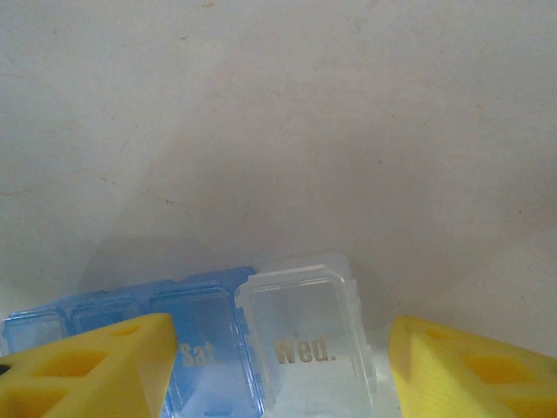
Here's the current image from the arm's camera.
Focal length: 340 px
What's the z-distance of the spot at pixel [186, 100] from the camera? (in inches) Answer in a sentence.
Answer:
Along the camera's viewing axis, the spot at pixel [186, 100] is 4.3 in out.
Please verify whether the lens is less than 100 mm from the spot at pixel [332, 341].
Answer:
Yes
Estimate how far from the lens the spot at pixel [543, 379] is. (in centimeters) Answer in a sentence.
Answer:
The camera is separated from the spot at pixel [543, 379] by 6.1 cm.
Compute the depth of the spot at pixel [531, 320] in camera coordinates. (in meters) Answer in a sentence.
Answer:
The spot at pixel [531, 320] sits 0.090 m from the camera.
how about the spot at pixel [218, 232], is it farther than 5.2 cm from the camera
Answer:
Yes
